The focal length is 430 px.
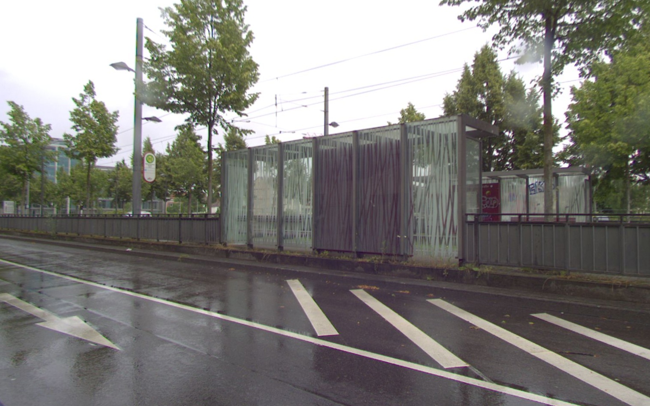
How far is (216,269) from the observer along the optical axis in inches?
432

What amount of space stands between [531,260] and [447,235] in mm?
1462

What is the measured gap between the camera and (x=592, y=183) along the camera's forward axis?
16822mm

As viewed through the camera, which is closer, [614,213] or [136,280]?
[614,213]

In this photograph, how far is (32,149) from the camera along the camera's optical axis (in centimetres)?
2664

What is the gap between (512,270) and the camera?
7066 millimetres

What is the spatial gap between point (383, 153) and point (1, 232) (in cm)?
2820

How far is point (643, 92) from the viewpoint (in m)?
15.3

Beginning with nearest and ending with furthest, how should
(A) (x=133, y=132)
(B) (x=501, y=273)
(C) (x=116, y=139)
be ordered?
(B) (x=501, y=273) → (A) (x=133, y=132) → (C) (x=116, y=139)

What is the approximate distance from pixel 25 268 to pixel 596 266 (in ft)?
42.7

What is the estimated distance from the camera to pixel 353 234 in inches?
366

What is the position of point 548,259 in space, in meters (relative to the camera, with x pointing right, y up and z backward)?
(3.47, -0.86, -6.56)

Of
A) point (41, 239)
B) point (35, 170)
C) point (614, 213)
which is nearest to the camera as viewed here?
point (614, 213)

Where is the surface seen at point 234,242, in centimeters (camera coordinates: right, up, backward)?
(-245, -106, -1177)

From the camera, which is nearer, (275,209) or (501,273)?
(501,273)

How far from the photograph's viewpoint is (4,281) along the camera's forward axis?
9410mm

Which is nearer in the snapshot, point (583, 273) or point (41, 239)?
point (583, 273)

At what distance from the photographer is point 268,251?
11.3 m

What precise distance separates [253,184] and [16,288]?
542 centimetres

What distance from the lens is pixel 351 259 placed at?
29.9 feet

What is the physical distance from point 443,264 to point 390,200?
5.51 feet

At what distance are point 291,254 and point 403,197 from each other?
334 cm

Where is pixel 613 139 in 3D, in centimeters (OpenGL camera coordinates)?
(1113, 238, -1620)
